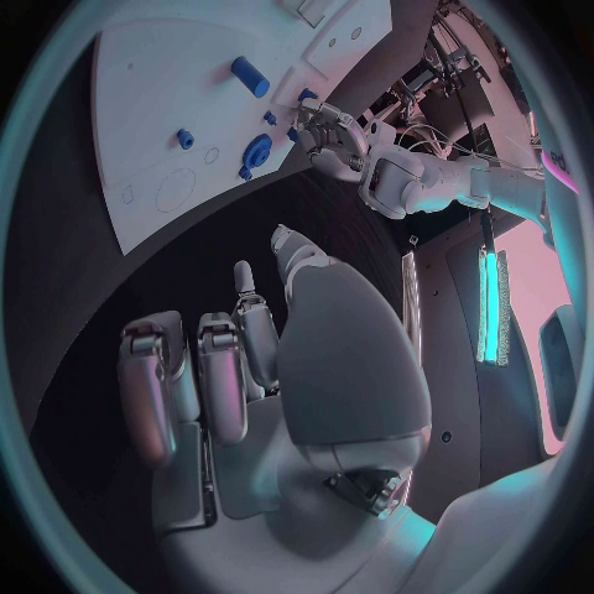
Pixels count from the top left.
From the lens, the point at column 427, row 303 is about 1.62 m away.
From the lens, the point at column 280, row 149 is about 0.32 m away.
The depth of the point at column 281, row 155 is 0.35 m.
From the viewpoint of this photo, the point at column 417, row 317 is 1.61 m away.
